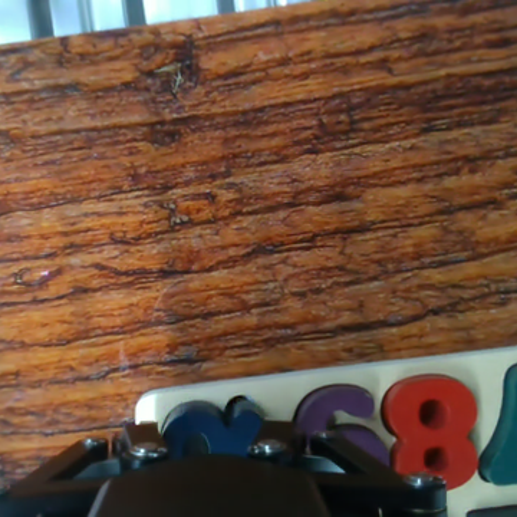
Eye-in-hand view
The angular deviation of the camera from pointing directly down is 5°.
